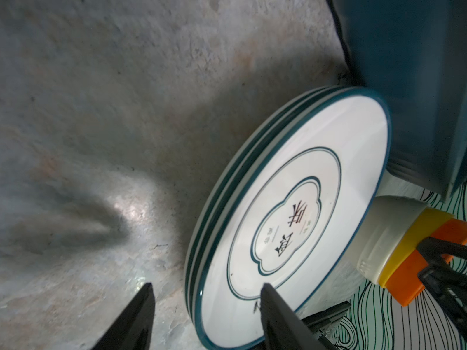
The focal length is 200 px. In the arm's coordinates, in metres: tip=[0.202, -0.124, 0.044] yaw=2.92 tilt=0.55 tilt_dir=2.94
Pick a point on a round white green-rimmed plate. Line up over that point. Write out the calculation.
Round white green-rimmed plate: at (319, 166)
Where the gripper would land: (201, 287)
Gap right in the picture ≈ 0.112 m
Gap up in the picture ≈ 0.029 m
Picture right, in the arm's axes = (cos(yaw), sin(yaw)) = (cos(2.92), sin(2.92)) = (-0.976, 0.220)
Picture up, in the arm's axes = (-sin(yaw), cos(yaw)) = (-0.220, -0.976)
Move = gap right · picture right + gap up · picture up = 0.112 · (-0.976, 0.220) + 0.029 · (-0.220, -0.976) = (-0.116, -0.004) m
New position = tip + move = (0.202, -0.124) + (-0.116, -0.004) = (0.086, -0.128) m
Distance to move = √((-0.116)² + (-0.004)²) = 0.116 m
Already lined up (within 0.02 m)? 0.116 ≥ 0.02, so no
